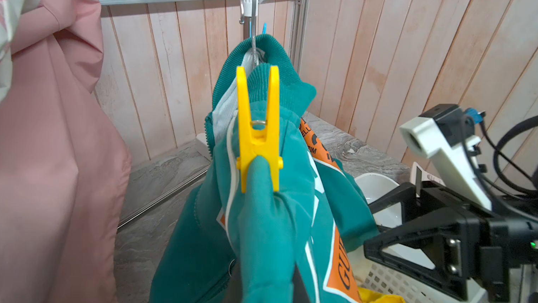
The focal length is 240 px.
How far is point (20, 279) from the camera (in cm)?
15.5
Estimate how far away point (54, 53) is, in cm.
28.5
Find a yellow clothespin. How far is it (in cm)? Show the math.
Pixel: (259, 142)
Edges: (239, 129), (279, 129)
Span in pixels = 279 - 239 = 40 px
Actual span: about 1.6 cm
Depth = focal length * actual span / span in pixels = 240 * 1.6 / 40 = 9.6 cm
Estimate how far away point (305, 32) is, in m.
0.847
